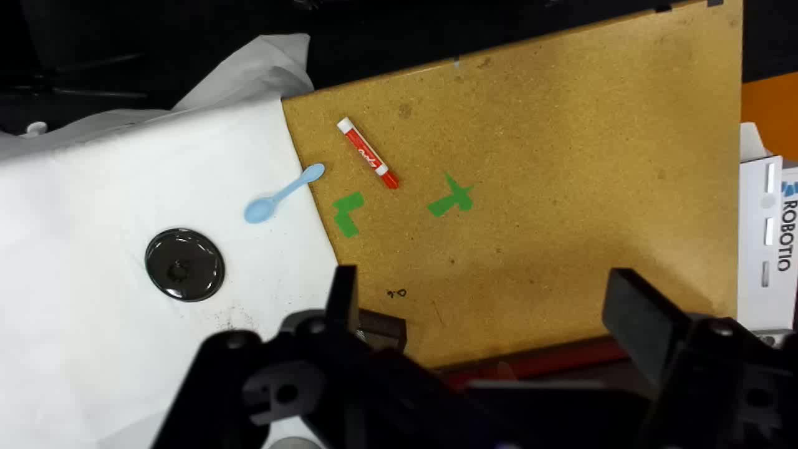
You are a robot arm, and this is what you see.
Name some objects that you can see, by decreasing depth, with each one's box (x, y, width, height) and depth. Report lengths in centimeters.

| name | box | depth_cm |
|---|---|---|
| white cloth | [0, 92, 336, 357] | 76.9 |
| black round lid | [145, 228, 79, 74] | 70.2 |
| light blue spoon | [244, 163, 81, 61] | 68.0 |
| red marker | [337, 117, 61, 72] | 62.8 |

